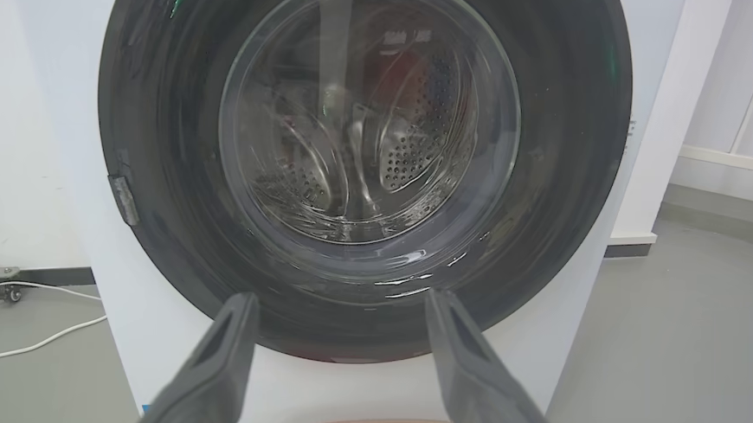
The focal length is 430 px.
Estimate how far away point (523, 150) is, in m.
0.433
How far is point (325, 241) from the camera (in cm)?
52.2
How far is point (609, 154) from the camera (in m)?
0.412
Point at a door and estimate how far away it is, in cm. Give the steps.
Location: (157, 148)
Edges: (107, 169), (612, 169)
Apparent size = 612 - 107 = 505 px
Physical size ≈ 48.0 cm
Distance from the camera = focal length × physical size / apparent size = 430 × 48.0 / 505 = 40.9 cm
